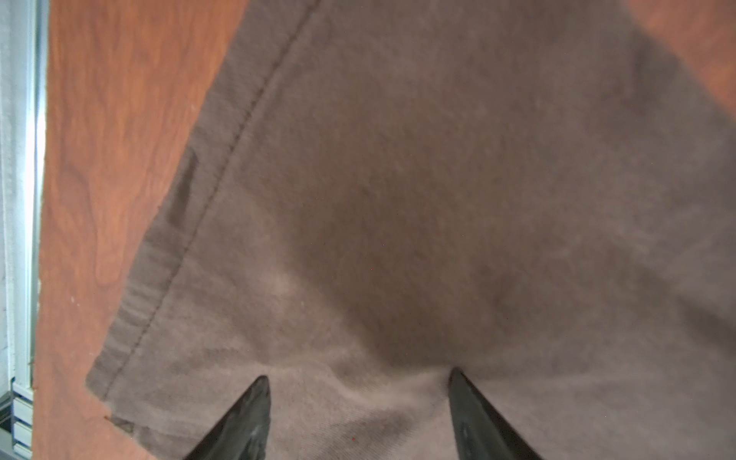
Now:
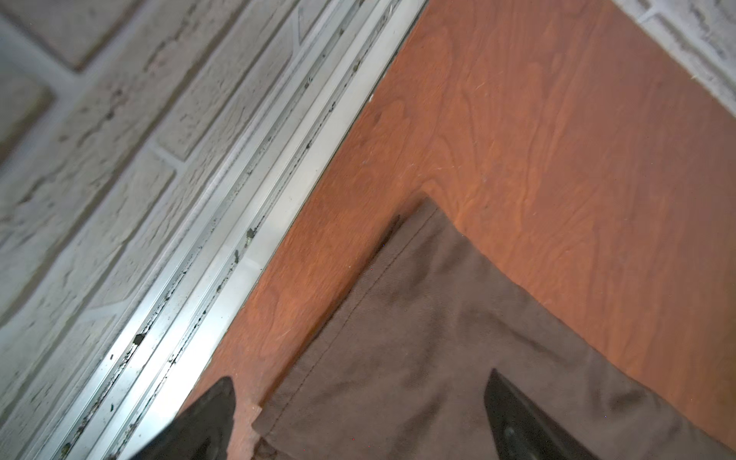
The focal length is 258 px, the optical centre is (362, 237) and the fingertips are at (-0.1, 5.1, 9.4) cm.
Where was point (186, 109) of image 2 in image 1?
out of view
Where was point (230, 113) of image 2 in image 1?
out of view
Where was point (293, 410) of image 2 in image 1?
[135, 378]
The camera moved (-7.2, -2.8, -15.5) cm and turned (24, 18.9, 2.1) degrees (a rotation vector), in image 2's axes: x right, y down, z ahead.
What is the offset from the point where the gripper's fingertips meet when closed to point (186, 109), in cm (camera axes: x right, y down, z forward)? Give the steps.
Same point in image 1: out of view, so can't triangulate
Estimated depth ≈ 16.1 cm
Right of the camera ≈ -11.0 cm
Down from the camera ≈ -7.5 cm
Offset = (right, down, depth) - fingertips = (-11.0, -7.5, 16.1) - (-0.1, 5.1, 9.4) = (-10.9, -12.6, 6.7) cm
Between the fingers? no
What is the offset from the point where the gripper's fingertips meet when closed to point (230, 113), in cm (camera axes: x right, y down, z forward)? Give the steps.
Same point in image 1: out of view, so can't triangulate
Estimated depth ≈ 20.8 cm
Right of the camera ≈ -10.6 cm
Down from the camera ≈ -9.3 cm
Offset = (right, down, depth) - fingertips = (-10.6, -9.3, 20.8) - (-0.1, 5.1, 9.4) = (-10.5, -14.4, 11.4) cm
Between the fingers? no
